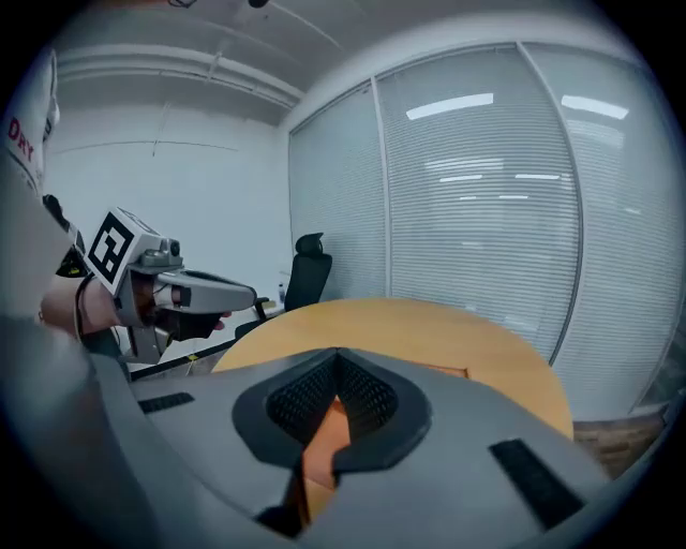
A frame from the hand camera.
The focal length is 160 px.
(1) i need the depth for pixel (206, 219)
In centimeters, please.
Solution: 123.1 cm
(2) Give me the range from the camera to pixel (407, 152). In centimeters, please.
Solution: 81.1 cm
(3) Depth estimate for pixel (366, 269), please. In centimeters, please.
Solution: 116.4 cm
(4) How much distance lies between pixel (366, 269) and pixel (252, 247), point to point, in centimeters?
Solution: 123.4 cm
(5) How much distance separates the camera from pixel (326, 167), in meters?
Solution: 1.232 m
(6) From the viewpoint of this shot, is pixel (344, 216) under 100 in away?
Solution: yes
